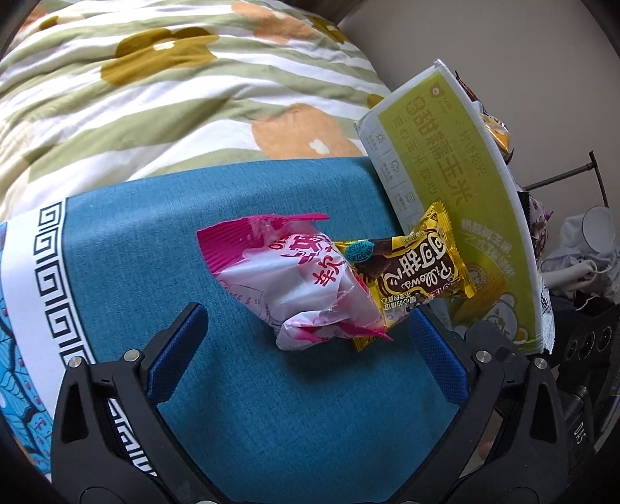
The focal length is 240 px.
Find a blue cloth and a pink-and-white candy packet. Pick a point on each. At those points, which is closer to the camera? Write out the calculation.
Blue cloth: at (324, 424), depth ≈ 13.1 cm
Pink-and-white candy packet: at (276, 264), depth ≈ 10.0 cm
Compare the depths: 10.0 < 13.1
Answer: pink-and-white candy packet
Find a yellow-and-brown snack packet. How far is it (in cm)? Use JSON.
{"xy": [403, 271], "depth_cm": 14.6}
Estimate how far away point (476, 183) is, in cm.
14.6
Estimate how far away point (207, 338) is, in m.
0.114
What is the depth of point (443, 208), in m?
0.169
